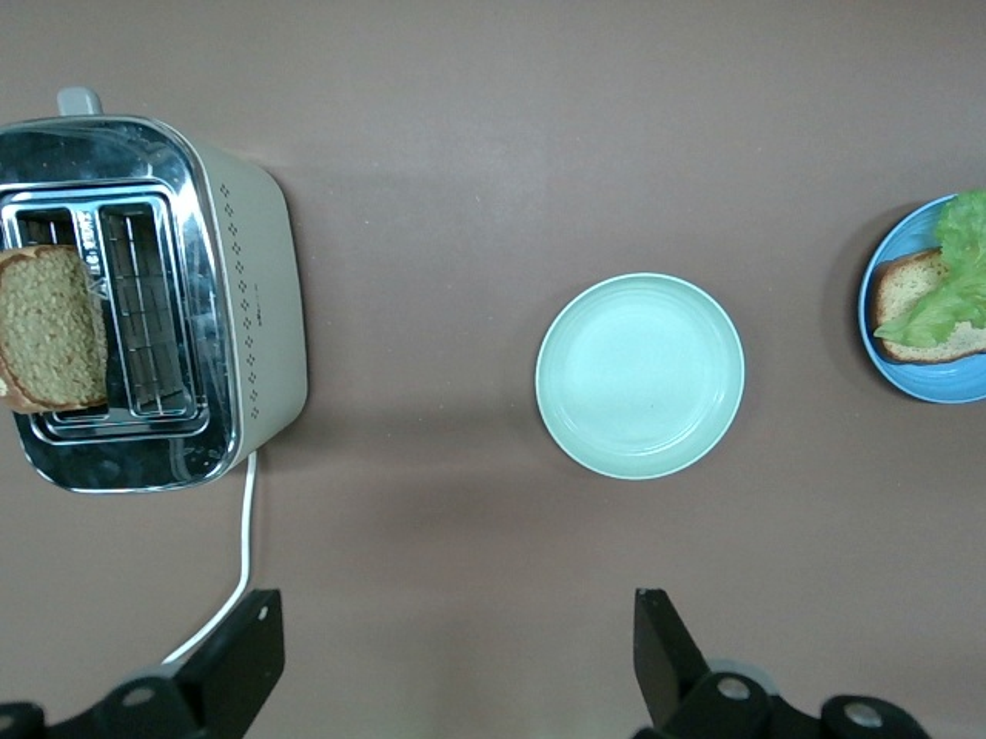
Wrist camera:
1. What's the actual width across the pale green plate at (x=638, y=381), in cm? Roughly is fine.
around 20 cm
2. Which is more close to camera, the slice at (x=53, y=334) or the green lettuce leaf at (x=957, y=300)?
the slice
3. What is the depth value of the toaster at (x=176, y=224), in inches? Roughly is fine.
around 15 in
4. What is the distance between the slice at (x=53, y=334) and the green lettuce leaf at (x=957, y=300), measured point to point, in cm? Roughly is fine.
around 72 cm
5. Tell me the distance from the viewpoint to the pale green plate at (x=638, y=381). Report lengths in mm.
around 581 mm
